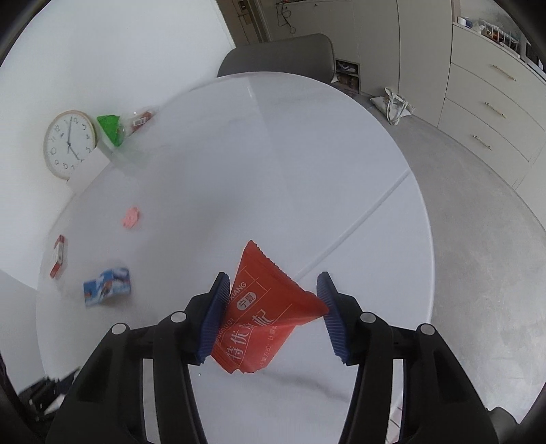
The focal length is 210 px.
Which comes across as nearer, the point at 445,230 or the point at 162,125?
the point at 162,125

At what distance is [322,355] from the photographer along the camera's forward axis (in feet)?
0.576

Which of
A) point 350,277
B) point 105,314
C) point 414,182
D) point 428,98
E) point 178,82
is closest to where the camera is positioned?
point 350,277

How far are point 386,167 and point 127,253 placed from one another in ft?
1.455

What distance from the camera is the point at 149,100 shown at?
1.948ft

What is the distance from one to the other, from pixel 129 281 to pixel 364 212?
36.3 centimetres

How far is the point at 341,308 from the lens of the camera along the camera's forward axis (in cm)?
8.0

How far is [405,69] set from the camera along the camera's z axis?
39.20 inches

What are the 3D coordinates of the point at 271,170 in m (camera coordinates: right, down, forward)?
(-0.001, -0.082, 0.308)

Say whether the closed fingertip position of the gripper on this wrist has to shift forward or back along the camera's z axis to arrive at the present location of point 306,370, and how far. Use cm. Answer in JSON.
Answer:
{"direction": "forward", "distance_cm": 4.2}

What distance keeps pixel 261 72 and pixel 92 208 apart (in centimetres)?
65.7

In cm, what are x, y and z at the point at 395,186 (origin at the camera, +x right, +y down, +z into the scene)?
(16.4, -5.1, 24.4)

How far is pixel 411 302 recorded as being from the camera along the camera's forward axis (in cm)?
17.4

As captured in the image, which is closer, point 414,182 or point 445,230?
point 414,182

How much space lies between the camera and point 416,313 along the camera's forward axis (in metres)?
0.167

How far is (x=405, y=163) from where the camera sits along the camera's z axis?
25.5cm

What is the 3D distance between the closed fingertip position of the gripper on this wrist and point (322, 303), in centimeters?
4.4

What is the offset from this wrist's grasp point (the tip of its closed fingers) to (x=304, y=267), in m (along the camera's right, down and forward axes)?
(0.034, 0.010, 0.096)

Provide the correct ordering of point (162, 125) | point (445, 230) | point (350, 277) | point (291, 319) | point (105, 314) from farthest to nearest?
point (445, 230), point (162, 125), point (105, 314), point (350, 277), point (291, 319)

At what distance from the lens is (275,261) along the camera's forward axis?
238 millimetres

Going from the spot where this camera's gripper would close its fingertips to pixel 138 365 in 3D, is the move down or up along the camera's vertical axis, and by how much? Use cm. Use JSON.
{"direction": "down", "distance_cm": 1.7}

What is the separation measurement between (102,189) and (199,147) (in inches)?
14.45

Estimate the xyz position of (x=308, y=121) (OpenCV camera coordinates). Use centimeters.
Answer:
(6.5, -18.9, 34.9)

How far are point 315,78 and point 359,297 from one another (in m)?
0.629

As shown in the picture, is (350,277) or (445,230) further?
(445,230)

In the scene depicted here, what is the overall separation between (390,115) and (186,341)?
180.7 cm

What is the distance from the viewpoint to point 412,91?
1101mm
